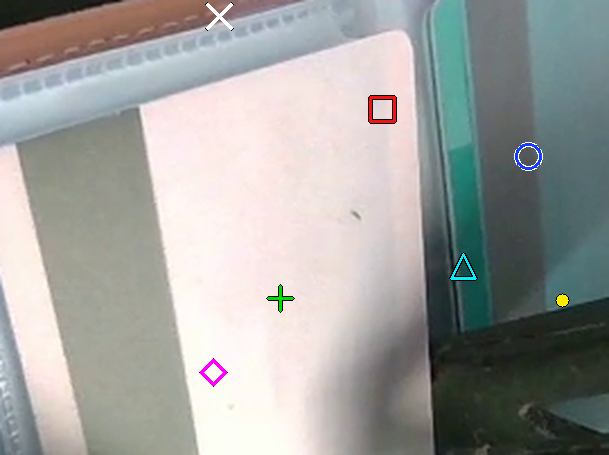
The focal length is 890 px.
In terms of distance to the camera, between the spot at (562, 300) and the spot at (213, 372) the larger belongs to the spot at (562, 300).
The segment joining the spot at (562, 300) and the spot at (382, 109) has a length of 2 inches.
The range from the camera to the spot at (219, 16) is 4 inches.
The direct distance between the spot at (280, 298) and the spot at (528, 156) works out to 2 inches.
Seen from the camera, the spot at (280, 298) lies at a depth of 4 inches.
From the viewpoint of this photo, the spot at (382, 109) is 4 inches away.
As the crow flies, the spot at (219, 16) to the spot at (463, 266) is 2 inches.
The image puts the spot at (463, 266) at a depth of 5 inches.
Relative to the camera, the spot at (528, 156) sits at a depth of 5 inches.
